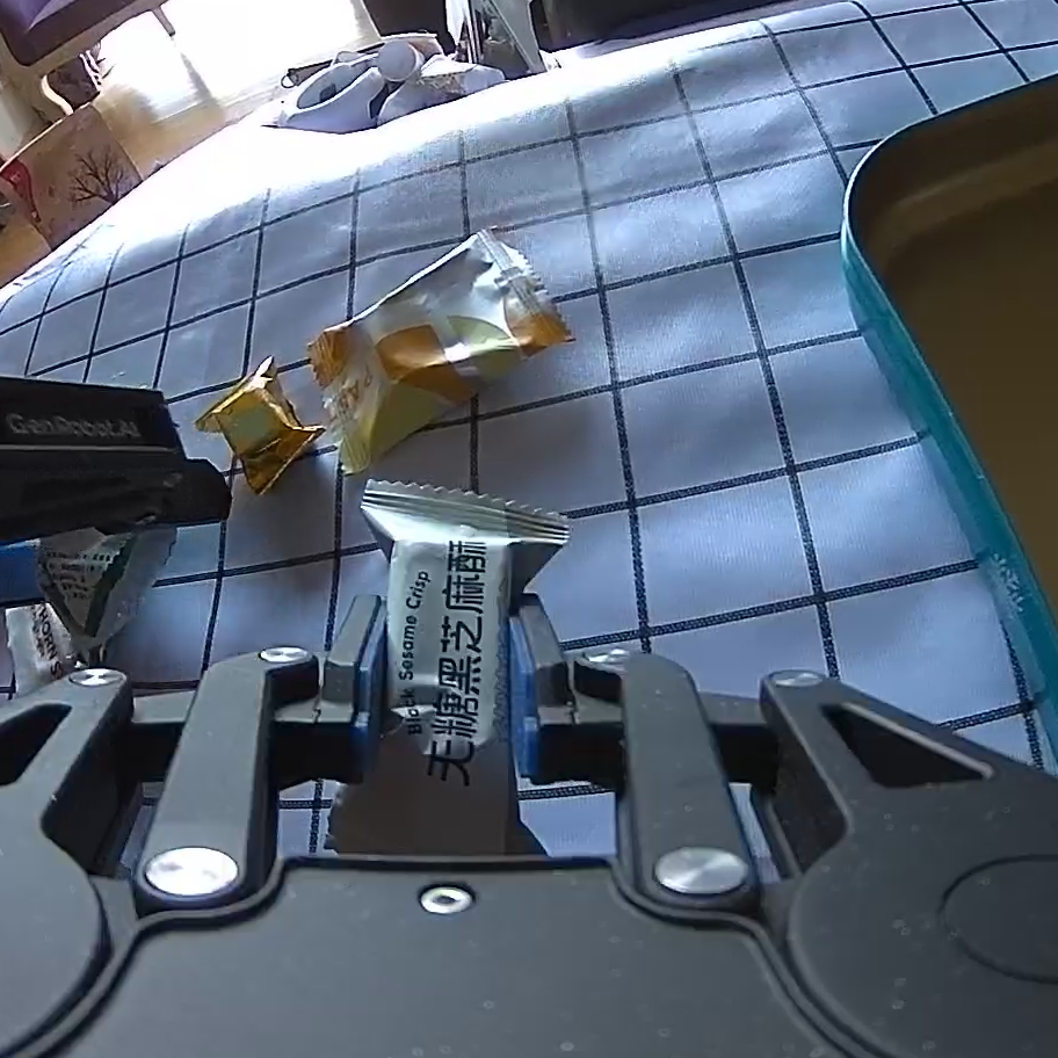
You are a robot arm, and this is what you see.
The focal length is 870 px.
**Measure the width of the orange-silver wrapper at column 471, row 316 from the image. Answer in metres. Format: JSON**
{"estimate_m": 0.039}

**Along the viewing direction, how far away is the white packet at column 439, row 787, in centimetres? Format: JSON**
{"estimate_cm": 11.6}

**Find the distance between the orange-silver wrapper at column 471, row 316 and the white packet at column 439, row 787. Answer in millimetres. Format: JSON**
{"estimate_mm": 154}

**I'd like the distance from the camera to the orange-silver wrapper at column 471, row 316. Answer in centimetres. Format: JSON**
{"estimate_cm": 24.7}

